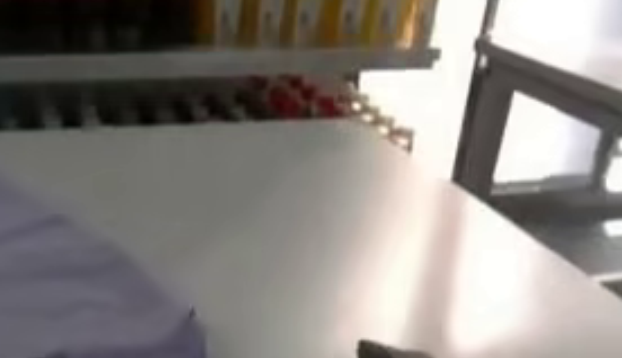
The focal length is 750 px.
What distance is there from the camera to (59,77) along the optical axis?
1127 mm

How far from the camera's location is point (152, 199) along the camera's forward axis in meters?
0.547

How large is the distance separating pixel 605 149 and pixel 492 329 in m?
2.325

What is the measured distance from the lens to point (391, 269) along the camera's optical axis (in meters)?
0.499

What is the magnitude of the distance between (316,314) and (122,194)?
0.190 metres

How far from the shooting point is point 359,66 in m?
1.335

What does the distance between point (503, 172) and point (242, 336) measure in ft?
7.219

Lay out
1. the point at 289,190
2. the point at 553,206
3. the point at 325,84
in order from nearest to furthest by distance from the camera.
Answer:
the point at 289,190
the point at 325,84
the point at 553,206

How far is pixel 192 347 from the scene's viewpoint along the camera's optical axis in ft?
1.260

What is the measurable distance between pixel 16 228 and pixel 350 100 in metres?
1.116

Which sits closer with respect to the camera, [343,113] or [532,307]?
[532,307]

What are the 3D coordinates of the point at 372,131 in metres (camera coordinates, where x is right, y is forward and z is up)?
(0.057, 0.742, 0.045)

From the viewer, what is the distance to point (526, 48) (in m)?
1.190

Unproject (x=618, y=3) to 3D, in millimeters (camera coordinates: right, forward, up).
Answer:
(890, 2372, 514)

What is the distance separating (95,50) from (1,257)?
76.9cm

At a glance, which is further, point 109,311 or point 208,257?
point 208,257

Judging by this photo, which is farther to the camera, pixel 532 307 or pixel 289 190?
pixel 289 190

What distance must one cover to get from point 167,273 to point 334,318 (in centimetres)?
10.5

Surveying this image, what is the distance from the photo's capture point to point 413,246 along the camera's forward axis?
21.05 inches

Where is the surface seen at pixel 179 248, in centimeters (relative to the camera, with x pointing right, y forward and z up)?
(-8.8, 48.5, -4.6)

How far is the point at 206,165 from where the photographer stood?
24.15 inches

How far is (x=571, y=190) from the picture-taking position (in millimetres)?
2612

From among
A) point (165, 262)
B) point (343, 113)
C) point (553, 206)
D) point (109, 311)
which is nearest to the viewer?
point (109, 311)
